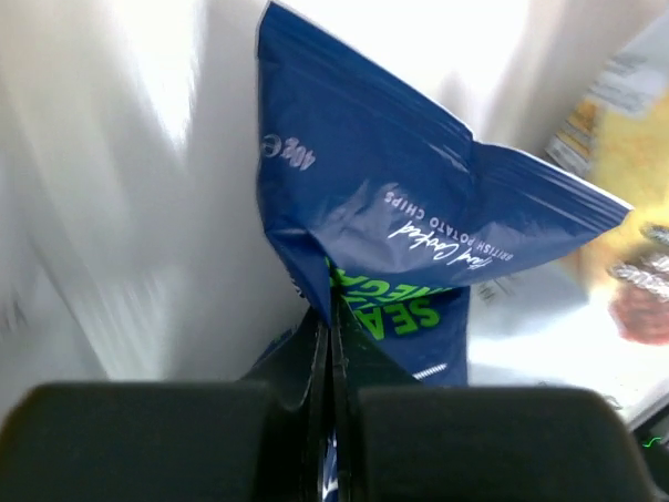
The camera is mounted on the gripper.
Q1. Quick check: how far is the surface at column 651, row 477 from the surface at column 110, row 307?
1. 32.7 centimeters
2. 64.2 centimeters
3. 45.8 centimeters
4. 23.4 centimeters
A1. 2

Q2. Quick check: how far is the surface at column 144, row 345 from the surface at column 297, row 226?
1. 11.9 centimeters
2. 17.0 centimeters
3. 8.3 centimeters
A2. 3

Q3. Quick check: how far is the surface at column 312, row 192 from the surface at column 251, row 320?
1. 8.0 centimeters
2. 4.2 centimeters
A3. 1

Q4. Camera-to-surface at column 144, row 345 range?
1. 7.3 centimeters
2. 15.3 centimeters
A4. 2

Q5. Am I right that the surface at column 251, row 194 is closer to the camera than the surface at column 651, row 477, or not?
1. Yes
2. No
A5. 1

Q6. Between the surface at column 251, row 320 and the surface at column 110, row 307, what's closest to the camera?
1. the surface at column 251, row 320
2. the surface at column 110, row 307
A6. 2

Q7. More than 7.5 centimeters between the camera and the surface at column 312, row 192?
1. No
2. Yes
A7. 2

Q8. From the camera's point of view, is the surface at column 297, row 226 more than 7 centimeters away?
1. Yes
2. No
A8. 1

